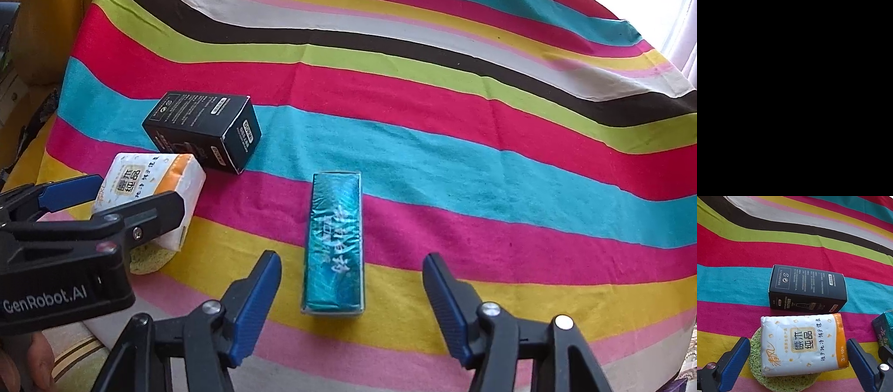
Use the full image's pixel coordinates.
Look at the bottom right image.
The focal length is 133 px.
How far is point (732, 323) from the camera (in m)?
0.144
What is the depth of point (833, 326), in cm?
11.0
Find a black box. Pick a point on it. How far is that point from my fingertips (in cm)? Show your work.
Where the fingertips would meet: pixel (797, 336), depth ≈ 13.1 cm
Black box: pixel (807, 287), depth ≈ 13.3 cm
Ahead = object depth - fingertip depth = 13.3 - 13.1 = 0.2 cm
Right of the fingertips ≈ 1.0 cm
Down from the fingertips ≈ -5.0 cm
Distance = sqrt(ahead^2 + right^2 + down^2) = sqrt(0.2^2 + 1.0^2 + (-5.0)^2) = 5.1 cm
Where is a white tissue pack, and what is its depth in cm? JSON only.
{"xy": [803, 344], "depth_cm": 10.0}
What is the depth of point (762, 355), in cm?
9.6
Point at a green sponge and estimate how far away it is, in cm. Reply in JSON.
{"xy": [778, 385], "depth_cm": 10.7}
